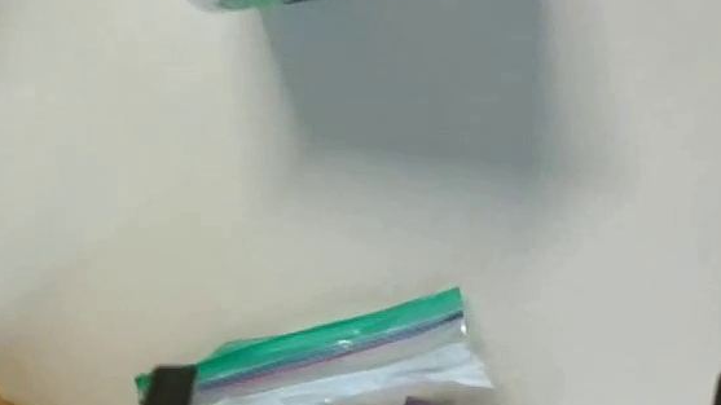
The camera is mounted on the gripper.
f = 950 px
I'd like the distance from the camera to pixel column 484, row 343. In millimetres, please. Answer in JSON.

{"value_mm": 419}

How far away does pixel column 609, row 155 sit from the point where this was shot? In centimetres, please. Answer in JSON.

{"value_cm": 38.4}

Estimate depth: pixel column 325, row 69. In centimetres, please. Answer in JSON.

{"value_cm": 40.0}

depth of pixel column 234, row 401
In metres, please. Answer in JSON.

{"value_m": 0.445}

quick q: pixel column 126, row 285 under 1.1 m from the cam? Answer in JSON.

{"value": true}

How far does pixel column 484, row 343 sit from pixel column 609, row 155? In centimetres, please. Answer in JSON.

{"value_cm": 9.6}

